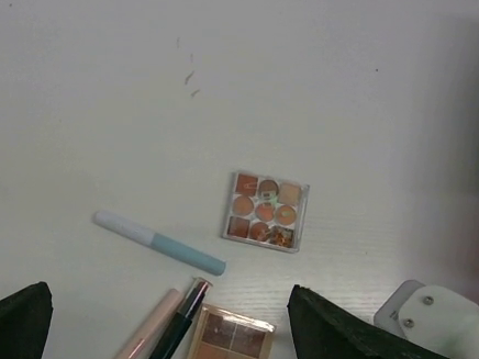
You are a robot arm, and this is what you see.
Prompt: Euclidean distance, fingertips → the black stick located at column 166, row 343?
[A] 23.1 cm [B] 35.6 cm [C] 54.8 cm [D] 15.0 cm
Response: [A] 23.1 cm

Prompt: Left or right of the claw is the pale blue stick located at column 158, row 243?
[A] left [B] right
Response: [A] left

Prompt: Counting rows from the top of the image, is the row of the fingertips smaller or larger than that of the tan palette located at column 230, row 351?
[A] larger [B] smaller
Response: [B] smaller

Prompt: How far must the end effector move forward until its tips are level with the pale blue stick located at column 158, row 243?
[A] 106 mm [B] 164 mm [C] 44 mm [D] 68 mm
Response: [B] 164 mm

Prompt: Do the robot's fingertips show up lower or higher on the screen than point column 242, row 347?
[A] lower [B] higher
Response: [B] higher

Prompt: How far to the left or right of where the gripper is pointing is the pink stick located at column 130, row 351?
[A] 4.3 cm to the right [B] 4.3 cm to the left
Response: [B] 4.3 cm to the left

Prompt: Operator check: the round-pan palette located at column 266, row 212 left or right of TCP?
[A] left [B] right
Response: [B] right

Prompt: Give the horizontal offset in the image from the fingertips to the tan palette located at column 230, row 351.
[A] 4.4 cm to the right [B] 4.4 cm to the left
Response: [A] 4.4 cm to the right

